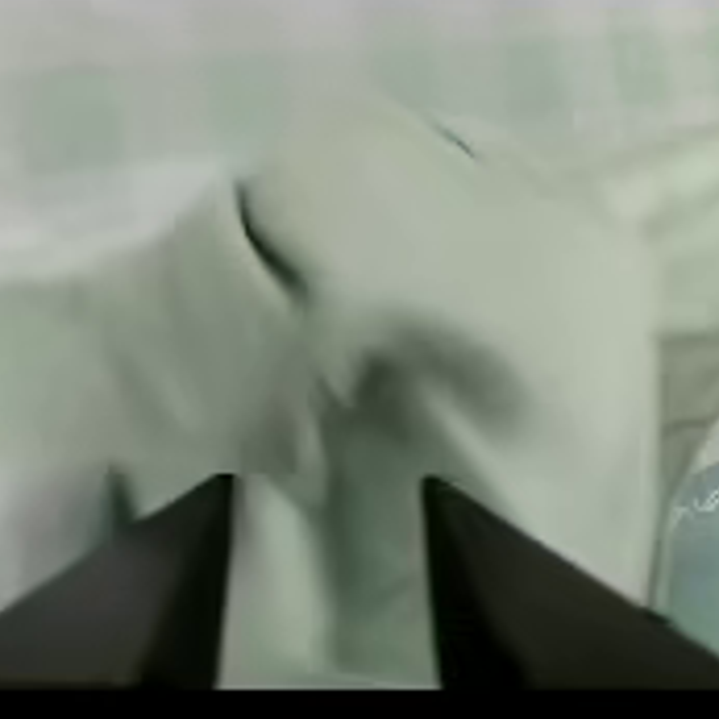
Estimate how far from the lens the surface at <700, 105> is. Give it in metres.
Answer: 0.538 metres.
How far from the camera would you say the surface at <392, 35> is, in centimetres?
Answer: 43.1 centimetres.
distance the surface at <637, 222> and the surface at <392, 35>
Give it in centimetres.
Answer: 16.0 centimetres.
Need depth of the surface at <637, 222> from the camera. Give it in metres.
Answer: 0.502 metres.
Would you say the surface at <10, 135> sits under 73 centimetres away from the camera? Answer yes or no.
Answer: Yes.
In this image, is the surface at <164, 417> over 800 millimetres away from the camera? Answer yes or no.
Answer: No.
